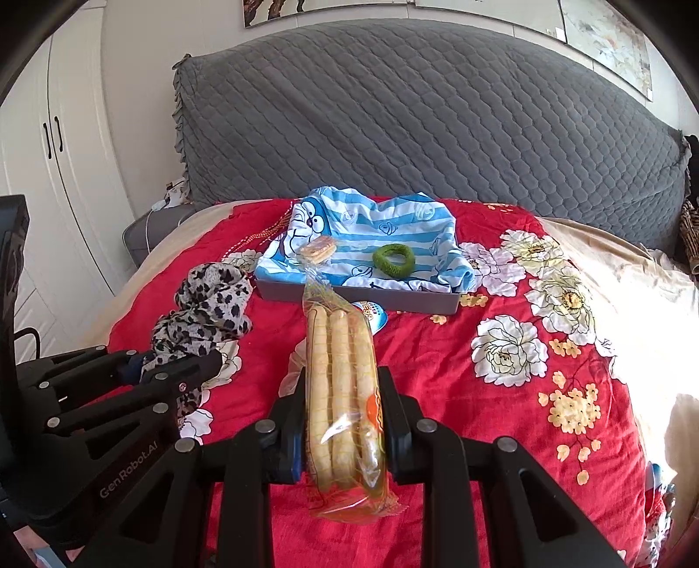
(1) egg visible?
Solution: nope
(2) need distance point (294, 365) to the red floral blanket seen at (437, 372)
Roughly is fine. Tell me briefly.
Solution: Straight line: 6 inches.
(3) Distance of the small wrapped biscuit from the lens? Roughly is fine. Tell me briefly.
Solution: 17 inches from the camera.
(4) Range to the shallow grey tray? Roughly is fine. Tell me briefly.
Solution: Roughly 14 inches.
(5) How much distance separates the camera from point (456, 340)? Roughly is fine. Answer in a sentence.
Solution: Its depth is about 12 inches.
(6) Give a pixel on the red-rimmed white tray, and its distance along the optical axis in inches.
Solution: No red-rimmed white tray in view, so I can't say.
